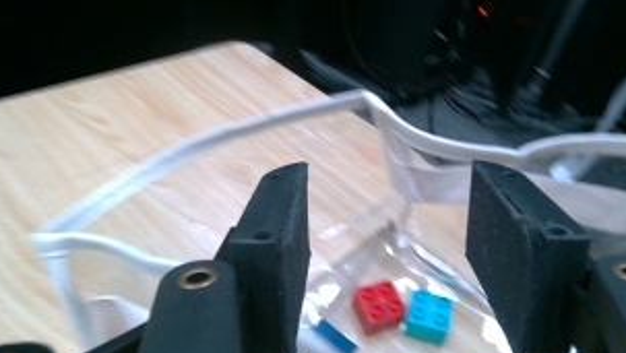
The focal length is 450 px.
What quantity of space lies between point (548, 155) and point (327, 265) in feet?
0.69

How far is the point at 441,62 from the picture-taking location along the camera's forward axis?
188.4 centimetres

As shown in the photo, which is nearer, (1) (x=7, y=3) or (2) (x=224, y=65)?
(2) (x=224, y=65)

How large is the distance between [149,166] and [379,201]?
0.808 ft

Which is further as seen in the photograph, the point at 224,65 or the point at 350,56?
the point at 350,56

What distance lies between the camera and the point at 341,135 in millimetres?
524

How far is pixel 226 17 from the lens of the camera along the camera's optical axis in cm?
160.3

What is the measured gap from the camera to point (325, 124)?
21.01 inches

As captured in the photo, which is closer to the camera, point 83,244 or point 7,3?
point 83,244

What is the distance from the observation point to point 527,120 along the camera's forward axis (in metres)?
1.89

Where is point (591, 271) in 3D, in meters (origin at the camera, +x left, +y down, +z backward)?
(-0.043, 0.015, -0.066)

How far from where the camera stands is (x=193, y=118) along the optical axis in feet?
1.69

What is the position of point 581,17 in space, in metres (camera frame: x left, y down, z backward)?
(-1.084, -0.643, -1.701)

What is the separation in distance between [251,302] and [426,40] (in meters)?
1.58

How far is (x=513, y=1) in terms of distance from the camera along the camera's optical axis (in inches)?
69.47

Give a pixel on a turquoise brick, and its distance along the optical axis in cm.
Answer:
[430, 316], 33.0 cm

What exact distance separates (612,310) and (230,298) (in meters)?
0.05

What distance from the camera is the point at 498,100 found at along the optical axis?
6.053 feet

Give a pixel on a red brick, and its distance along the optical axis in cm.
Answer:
(381,308), 33.2 cm
